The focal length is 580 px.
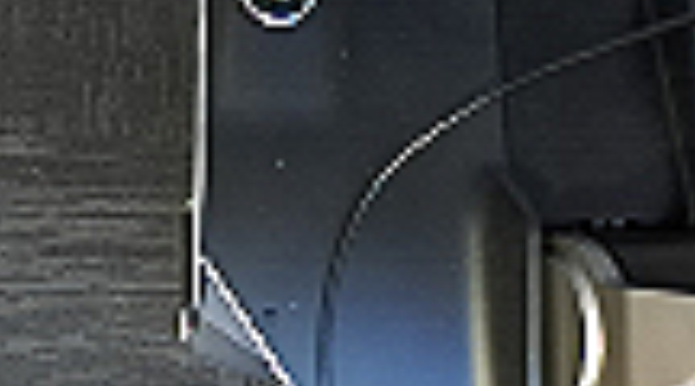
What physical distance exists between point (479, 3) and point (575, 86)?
12.0cm

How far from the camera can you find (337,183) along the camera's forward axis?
410mm

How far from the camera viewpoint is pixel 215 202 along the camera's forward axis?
1.290 feet

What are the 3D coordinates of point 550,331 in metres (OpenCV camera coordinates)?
(0.137, 0.094, 0.377)

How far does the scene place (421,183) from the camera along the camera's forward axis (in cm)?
42.1

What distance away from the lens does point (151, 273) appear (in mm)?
660

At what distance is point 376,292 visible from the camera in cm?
40.1

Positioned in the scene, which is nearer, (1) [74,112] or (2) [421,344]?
(2) [421,344]

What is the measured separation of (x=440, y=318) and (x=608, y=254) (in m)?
0.122

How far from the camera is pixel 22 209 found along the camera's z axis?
63.8cm

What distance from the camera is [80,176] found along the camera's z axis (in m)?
0.651

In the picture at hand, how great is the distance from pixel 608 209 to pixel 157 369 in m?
0.503

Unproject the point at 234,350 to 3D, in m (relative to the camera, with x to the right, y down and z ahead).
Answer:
(-0.077, 0.110, 0.405)

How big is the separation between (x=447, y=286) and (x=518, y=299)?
0.051 m

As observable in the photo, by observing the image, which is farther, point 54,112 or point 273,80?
point 54,112

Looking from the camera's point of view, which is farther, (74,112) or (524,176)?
(74,112)

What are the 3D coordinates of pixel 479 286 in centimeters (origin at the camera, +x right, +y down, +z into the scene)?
(9.6, 6.8, 41.0)

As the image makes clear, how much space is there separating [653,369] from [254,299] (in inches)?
9.70

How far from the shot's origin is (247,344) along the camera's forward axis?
0.388m

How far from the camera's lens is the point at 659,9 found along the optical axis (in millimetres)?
529

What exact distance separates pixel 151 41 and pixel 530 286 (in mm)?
503
